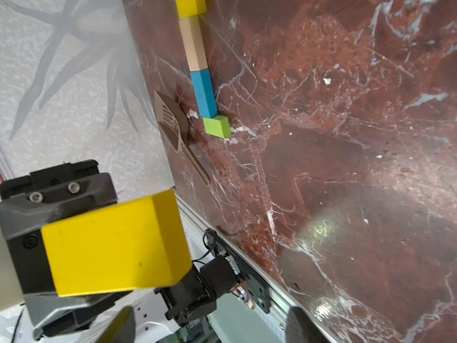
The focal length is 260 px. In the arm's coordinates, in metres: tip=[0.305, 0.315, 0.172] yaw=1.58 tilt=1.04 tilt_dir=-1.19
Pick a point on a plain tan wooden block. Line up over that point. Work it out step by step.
Plain tan wooden block: at (194, 40)
Going straight down, the gripper lands at: (441, 151)
Offset right in the image ≈ -0.270 m
Offset up in the image ≈ -0.019 m, after correcting for the viewing angle (in raw pixels, the point is above the landing spot)
Image right, in the arm's axes = (cos(yaw), sin(yaw)) = (cos(1.58), sin(1.58)) = (-0.009, 1.000)
Image up, in the arm's axes = (-sin(yaw), cos(yaw)) = (-1.000, -0.009)
Move = offset right × image right + offset up × image up = -0.270 × (-0.009, 1.000) + (-0.019) × (-1.000, -0.009) = (0.021, -0.270) m
New position = tip + move = (0.305, 0.315) + (0.021, -0.270) = (0.326, 0.045) m
Distance to move = √(0.021² + (-0.270)²) = 0.271 m
Lined up to begin with (within 0.02 m)? 0.271 ≥ 0.02, so no
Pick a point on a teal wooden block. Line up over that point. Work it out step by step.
Teal wooden block: at (205, 93)
Going straight down, the gripper lands at: (441, 151)
Offset right in the image ≈ -0.245 m
Offset up in the image ≈ -0.076 m, after correcting for the viewing angle (in raw pixels, the point is above the landing spot)
Image right, in the arm's axes = (cos(yaw), sin(yaw)) = (cos(1.58), sin(1.58)) = (-0.009, 1.000)
Image up, in the arm's axes = (-sin(yaw), cos(yaw)) = (-1.000, -0.009)
Move = offset right × image right + offset up × image up = -0.245 × (-0.009, 1.000) + (-0.076) × (-1.000, -0.009) = (0.078, -0.244) m
New position = tip + move = (0.305, 0.315) + (0.078, -0.244) = (0.383, 0.071) m
Distance to move = √(0.078² + (-0.244)²) = 0.256 m
Lined up to begin with (within 0.02 m)? 0.256 ≥ 0.02, so no
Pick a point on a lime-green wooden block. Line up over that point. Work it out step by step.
Lime-green wooden block: at (218, 125)
Going straight down, the gripper lands at: (441, 151)
Offset right in the image ≈ -0.213 m
Offset up in the image ≈ -0.106 m, after correcting for the viewing angle (in raw pixels, the point is above the landing spot)
Image right, in the arm's axes = (cos(yaw), sin(yaw)) = (cos(1.58), sin(1.58)) = (-0.009, 1.000)
Image up, in the arm's axes = (-sin(yaw), cos(yaw)) = (-1.000, -0.009)
Move = offset right × image right + offset up × image up = -0.213 × (-0.009, 1.000) + (-0.106) × (-1.000, -0.009) = (0.108, -0.212) m
New position = tip + move = (0.305, 0.315) + (0.108, -0.212) = (0.413, 0.103) m
Distance to move = √(0.108² + (-0.212)²) = 0.238 m
Lined up to begin with (within 0.02 m)? 0.238 ≥ 0.02, so no
